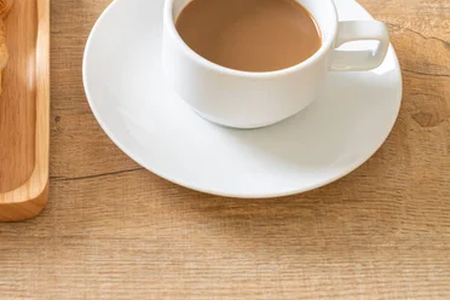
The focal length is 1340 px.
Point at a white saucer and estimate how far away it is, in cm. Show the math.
Position in the image: (215, 145)
Opposite edges: (82, 73), (378, 148)
Apparent span = √((378 - 82)² + (148 - 73)²) = 305 px
True span ≈ 14.7 cm
Distance = focal length · true span / apparent span = 1340 · 14.7 / 305 = 64.6 cm
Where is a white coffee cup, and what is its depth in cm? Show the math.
Position in the image: (261, 87)
Opposite edges: (162, 51), (387, 39)
Apparent span = √((387 - 162)² + (51 - 39)²) = 225 px
True span ≈ 10.6 cm
Distance = focal length · true span / apparent span = 1340 · 10.6 / 225 = 63.1 cm
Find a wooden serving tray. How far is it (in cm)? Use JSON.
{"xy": [6, 120], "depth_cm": 67.2}
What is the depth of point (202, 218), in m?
0.65
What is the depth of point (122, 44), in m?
0.68
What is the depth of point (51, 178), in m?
0.66
